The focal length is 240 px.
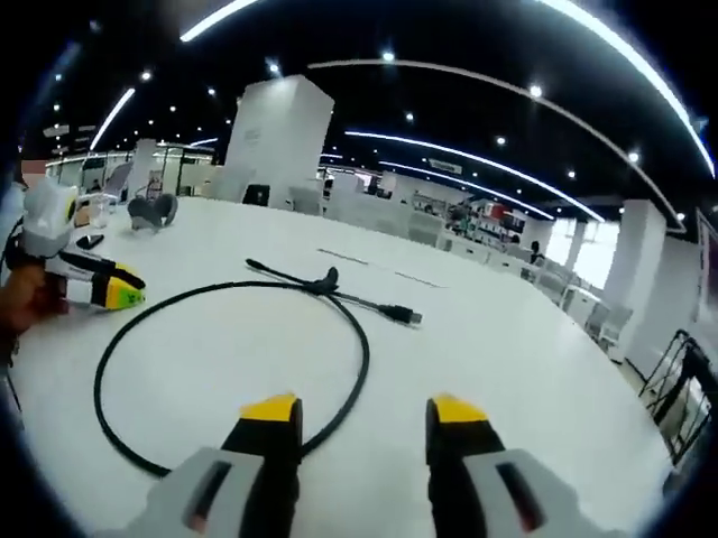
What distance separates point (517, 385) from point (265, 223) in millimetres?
741

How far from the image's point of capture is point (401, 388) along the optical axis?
0.164 metres

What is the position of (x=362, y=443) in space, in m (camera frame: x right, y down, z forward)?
(0.001, 0.090, 0.113)

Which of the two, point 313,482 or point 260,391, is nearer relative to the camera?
point 313,482

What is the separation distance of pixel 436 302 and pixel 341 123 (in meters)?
5.273

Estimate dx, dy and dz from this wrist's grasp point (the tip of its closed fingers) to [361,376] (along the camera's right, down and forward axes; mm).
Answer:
(-11, 10, 36)

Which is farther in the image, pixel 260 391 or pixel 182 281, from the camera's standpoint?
pixel 182 281

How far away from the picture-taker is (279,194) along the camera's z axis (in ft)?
8.812

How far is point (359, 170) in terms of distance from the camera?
16.673 feet

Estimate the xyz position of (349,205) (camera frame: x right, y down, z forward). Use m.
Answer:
(-0.061, -0.417, 1.179)

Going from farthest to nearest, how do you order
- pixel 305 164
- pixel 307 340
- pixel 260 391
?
pixel 305 164, pixel 307 340, pixel 260 391

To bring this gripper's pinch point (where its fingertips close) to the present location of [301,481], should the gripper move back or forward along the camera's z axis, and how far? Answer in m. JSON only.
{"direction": "back", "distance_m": 0.046}

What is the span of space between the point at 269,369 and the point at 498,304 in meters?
0.444

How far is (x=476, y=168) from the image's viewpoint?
4765 mm

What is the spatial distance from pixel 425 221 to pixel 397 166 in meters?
3.792

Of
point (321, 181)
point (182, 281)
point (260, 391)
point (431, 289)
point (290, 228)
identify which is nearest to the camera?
point (260, 391)

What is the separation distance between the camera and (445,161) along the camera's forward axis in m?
4.902

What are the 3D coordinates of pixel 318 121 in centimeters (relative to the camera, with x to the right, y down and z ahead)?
(-61.5, -234.4, 273.8)

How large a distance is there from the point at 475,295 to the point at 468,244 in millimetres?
1949

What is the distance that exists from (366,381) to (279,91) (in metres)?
3.323

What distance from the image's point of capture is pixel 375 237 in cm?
85.0

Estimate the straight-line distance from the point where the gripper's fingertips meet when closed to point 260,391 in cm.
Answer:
7.6

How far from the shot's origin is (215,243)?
39.0 cm

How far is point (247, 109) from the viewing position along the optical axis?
7.353 ft

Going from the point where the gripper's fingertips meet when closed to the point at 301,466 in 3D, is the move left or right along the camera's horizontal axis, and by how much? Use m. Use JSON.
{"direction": "left", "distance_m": 0.041}

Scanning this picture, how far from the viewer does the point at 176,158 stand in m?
4.037

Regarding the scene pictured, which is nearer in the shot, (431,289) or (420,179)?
(431,289)
